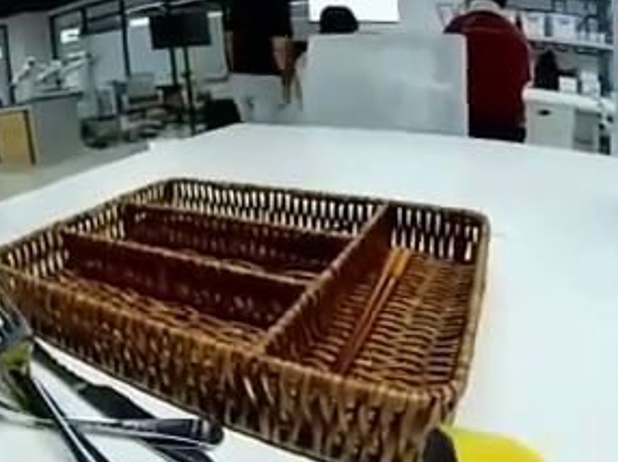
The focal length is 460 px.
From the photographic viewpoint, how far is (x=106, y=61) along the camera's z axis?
517.9 centimetres

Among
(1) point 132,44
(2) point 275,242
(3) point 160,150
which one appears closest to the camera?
(2) point 275,242

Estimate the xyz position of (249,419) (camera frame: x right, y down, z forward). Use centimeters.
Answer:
(-2.7, 9.6, 21.9)

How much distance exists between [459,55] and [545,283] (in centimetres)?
91.8

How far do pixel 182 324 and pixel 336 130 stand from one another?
2.930ft

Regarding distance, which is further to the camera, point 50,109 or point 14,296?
point 50,109

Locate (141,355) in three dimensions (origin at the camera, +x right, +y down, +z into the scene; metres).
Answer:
(-0.092, 0.071, 0.239)

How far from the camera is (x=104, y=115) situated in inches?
197.16

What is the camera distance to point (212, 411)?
0.23m

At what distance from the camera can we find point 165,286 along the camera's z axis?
13.09 inches

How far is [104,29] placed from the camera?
5105mm

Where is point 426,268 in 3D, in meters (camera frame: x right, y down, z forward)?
(0.105, 0.032, 0.394)

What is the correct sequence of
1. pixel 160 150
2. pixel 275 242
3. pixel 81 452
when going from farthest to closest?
pixel 160 150 → pixel 275 242 → pixel 81 452

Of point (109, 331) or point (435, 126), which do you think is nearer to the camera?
point (109, 331)

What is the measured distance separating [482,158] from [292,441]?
76.7 cm

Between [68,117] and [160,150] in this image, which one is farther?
[68,117]

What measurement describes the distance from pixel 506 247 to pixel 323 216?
0.21 metres

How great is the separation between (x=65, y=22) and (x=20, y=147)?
2.14m

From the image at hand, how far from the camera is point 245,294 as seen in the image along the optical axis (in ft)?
0.99

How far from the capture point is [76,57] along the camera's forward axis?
5.01 metres

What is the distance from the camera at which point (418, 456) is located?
0.19m

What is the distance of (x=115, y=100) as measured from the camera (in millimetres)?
4986

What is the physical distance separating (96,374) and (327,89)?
111.3 centimetres
